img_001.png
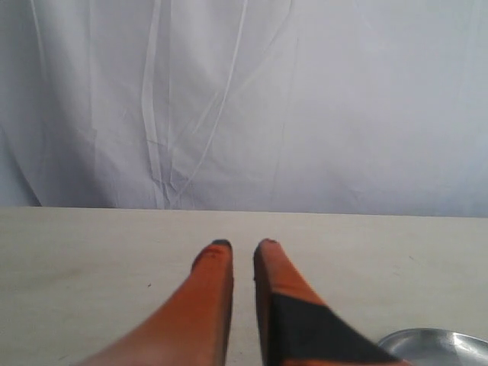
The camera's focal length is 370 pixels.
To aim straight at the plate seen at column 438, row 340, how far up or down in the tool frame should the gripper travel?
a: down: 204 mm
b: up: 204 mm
a: down: 204 mm
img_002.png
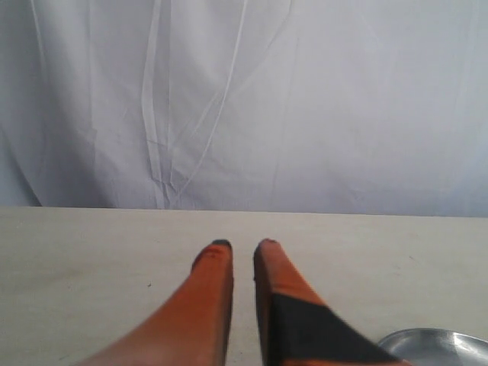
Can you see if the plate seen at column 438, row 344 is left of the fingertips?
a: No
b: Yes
a: No
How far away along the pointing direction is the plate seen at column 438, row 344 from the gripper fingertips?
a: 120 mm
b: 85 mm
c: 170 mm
c: 170 mm
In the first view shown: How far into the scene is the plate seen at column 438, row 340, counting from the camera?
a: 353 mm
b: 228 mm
a: 353 mm
